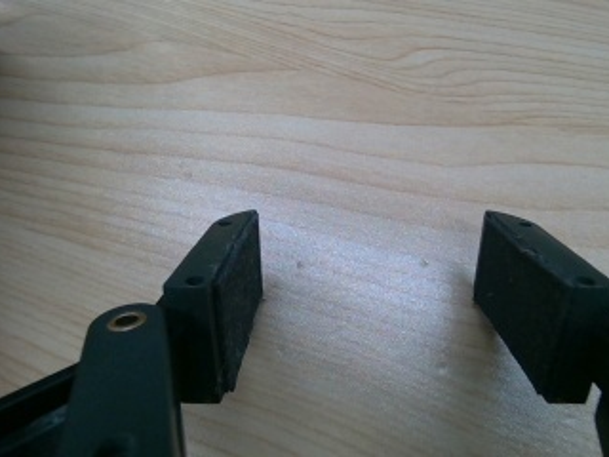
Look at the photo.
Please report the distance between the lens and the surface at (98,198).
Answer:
Around 12.9 cm.
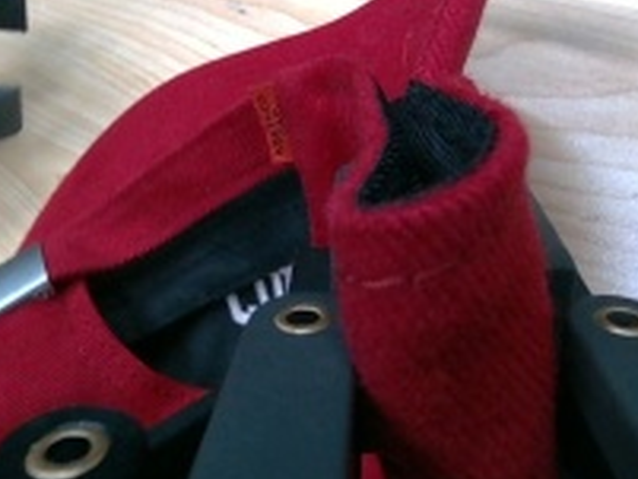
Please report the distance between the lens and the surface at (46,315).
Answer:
Around 20.9 cm.
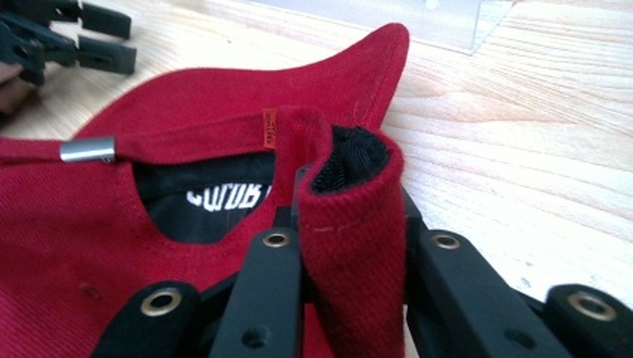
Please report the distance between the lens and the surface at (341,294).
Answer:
Around 6.7 cm.
